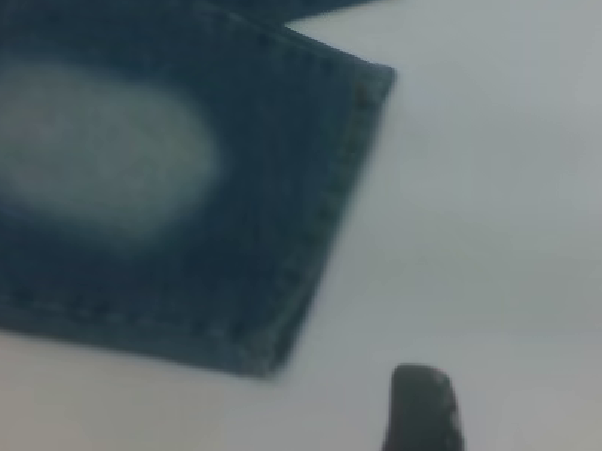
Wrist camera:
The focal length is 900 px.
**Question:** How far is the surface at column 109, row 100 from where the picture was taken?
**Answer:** Approx. 53.3 cm.

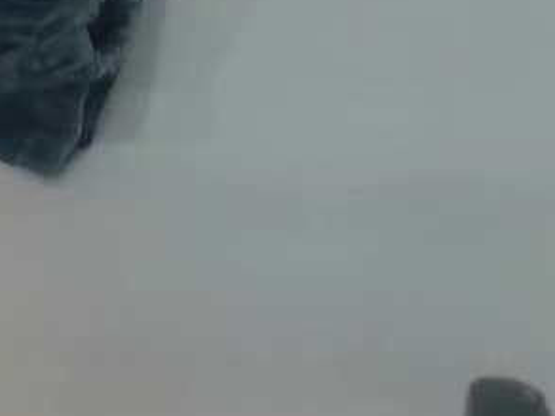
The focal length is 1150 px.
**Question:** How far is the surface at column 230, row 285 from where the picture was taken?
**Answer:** Approx. 45.0 cm.

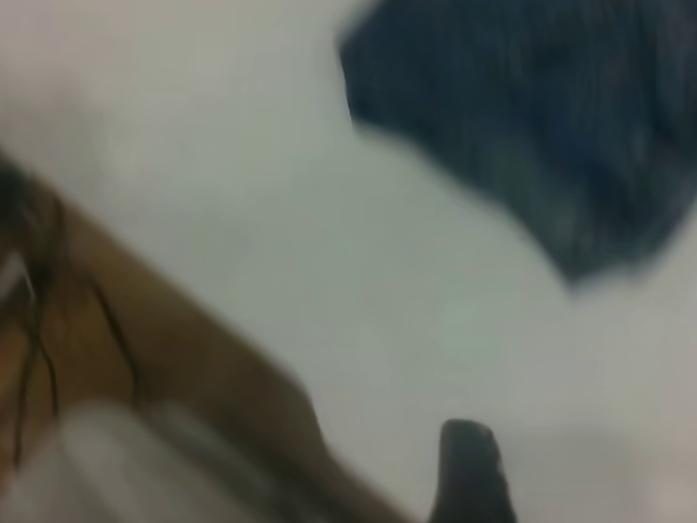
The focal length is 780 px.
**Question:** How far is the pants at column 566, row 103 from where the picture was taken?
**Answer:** Approx. 50.7 cm.

